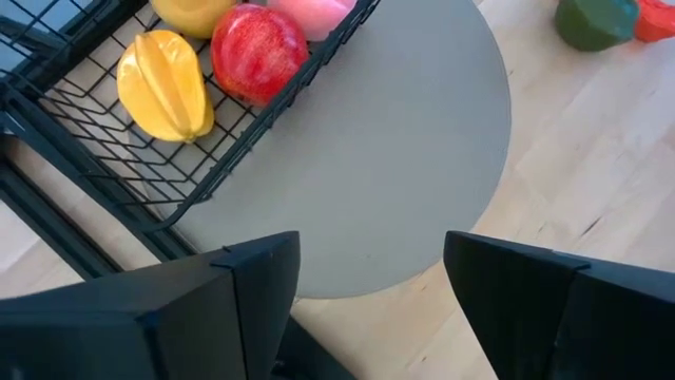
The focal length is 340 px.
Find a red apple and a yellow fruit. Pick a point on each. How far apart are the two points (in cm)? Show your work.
Red apple: pixel (258, 45), depth ≈ 27.4 cm
Yellow fruit: pixel (165, 100), depth ≈ 28.1 cm
Difference in the image plane ≈ 9.0 cm
Depth difference = 28.1 - 27.4 = 0.7 cm
Distance = √(difference in the image plane² + depth difference²) = √(9.0² + 0.7²) = 9.0 cm
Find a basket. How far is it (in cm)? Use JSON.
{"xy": [64, 48], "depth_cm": 30.7}
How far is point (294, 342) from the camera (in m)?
0.29
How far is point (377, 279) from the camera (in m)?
0.33
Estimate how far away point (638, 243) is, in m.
0.34
